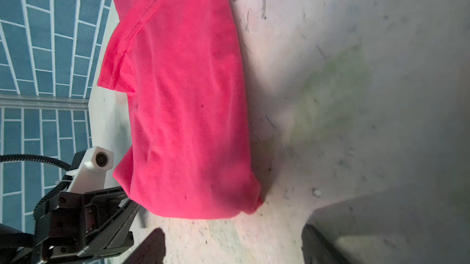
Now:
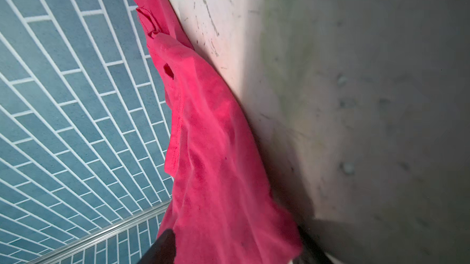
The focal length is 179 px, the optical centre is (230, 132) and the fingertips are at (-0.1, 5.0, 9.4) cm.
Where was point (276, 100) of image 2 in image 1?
[292, 123]
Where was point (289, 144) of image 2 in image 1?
[279, 154]
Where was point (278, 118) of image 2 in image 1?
[283, 133]
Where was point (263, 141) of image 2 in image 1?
[253, 136]
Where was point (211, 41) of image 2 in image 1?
[248, 11]
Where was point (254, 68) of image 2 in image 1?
[287, 86]
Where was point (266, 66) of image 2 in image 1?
[301, 95]
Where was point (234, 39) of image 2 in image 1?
[283, 44]
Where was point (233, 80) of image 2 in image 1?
[253, 69]
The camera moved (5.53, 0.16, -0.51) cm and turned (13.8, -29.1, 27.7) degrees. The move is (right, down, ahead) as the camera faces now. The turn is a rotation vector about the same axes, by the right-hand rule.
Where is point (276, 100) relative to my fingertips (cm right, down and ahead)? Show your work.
In image 1: (292, 123)
Lens distortion: small
With the camera's turn undone = (292, 123) rotated by (-13.8, 29.1, -27.7) degrees = (419, 104)
Parallax in x = 419 - 276 = 143 px
Pixels from centre = 419 - 230 = 189 px
Depth = (focal length · move right - pixels from centre · move ahead) / parallax = (179 · 5.53 - 189 · (-0.51)) / 143 = (989.87 - (-96.39)) / 143 = 1086.26 / 143 = 7.6 cm
Right of the camera = (x - centre x) · depth / focal length = (276 - 230) · 7.6 / 179 = 2.0 cm
Down from the camera = (y - centre y) · depth / focal length = (100 - 132) · 7.6 / 179 = -1.4 cm
From the fingertips = (right, down, depth) - fingertips = (2.0, -1.4, 7.6) - (-0.1, 5.0, 9.4) = (2.1, -6.4, -1.8) cm
Would the fingertips close on that exact spot? no
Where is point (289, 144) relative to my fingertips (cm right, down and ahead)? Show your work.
In image 1: (279, 154)
Lens distortion: small
With the camera's turn undone = (279, 154) rotated by (-13.8, 29.1, -27.7) degrees = (429, 150)
Parallax in x = 429 - 289 = 140 px
Pixels from centre = 429 - 230 = 199 px
Depth = (focal length · move right - pixels from centre · move ahead) / parallax = (179 · 5.53 - 199 · (-0.51)) / 140 = (989.87 - (-101.49)) / 140 = 1091.36 / 140 = 7.8 cm
Right of the camera = (x - centre x) · depth / focal length = (289 - 230) · 7.8 / 179 = 2.6 cm
Down from the camera = (y - centre y) · depth / focal length = (144 - 132) · 7.8 / 179 = 0.5 cm
From the fingertips = (right, down, depth) - fingertips = (2.6, 0.5, 7.8) - (-0.1, 5.0, 9.4) = (2.7, -4.5, -1.6) cm
Would the fingertips close on that exact spot? no
